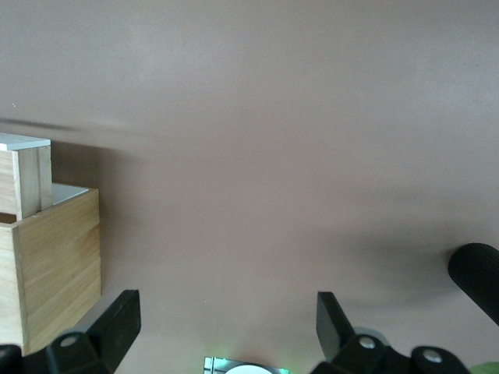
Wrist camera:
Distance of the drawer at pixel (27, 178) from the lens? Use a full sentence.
As far as I can tell, the drawer at pixel (27, 178) is 0.425 m from the camera.
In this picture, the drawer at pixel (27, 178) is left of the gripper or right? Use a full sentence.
Relative to the end effector, the drawer at pixel (27, 178) falls on the left.
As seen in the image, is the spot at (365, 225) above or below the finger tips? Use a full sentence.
The spot at (365, 225) appears above the finger tips in the image.
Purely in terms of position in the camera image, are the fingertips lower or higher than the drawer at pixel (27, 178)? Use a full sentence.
The fingertips are lower in the camera image.
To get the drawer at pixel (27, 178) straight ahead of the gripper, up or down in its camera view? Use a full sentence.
Seen from the hand camera, aiming at the drawer at pixel (27, 178) calls for a shift up.
